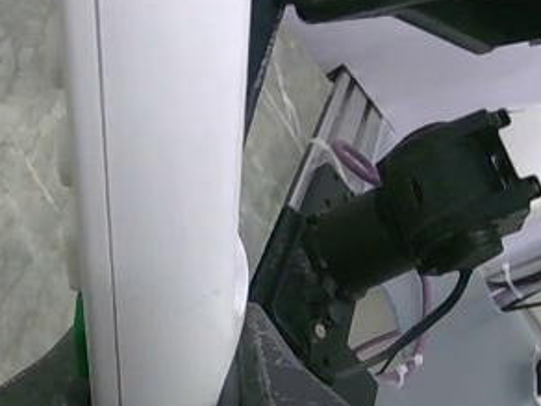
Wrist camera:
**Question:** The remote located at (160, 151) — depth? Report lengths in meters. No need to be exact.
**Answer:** About 0.07 m.

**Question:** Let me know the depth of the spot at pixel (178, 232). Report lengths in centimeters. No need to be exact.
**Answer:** About 8 cm.

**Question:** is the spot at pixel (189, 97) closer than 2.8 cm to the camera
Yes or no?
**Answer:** No.

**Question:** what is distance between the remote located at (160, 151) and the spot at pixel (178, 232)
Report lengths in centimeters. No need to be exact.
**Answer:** About 1 cm.

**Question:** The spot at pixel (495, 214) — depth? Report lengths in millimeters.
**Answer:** About 431 mm.

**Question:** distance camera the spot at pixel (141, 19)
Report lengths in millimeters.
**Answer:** About 65 mm.

